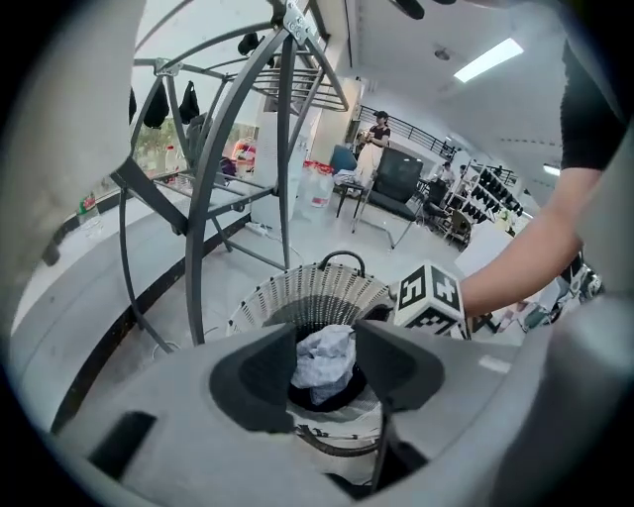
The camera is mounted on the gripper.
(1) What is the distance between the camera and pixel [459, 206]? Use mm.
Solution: 2754
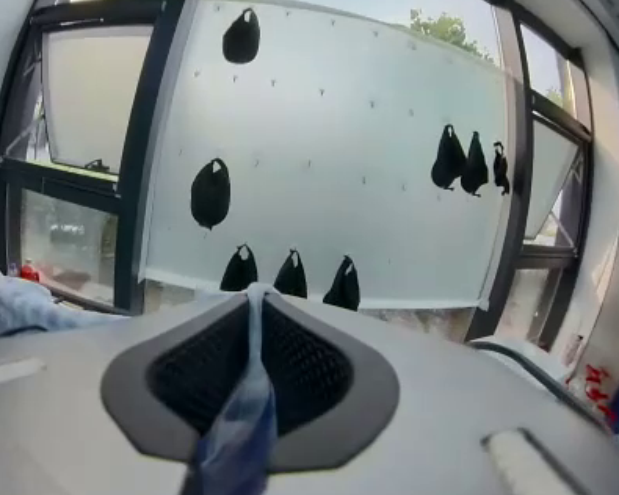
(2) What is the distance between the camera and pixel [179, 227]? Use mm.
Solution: 825
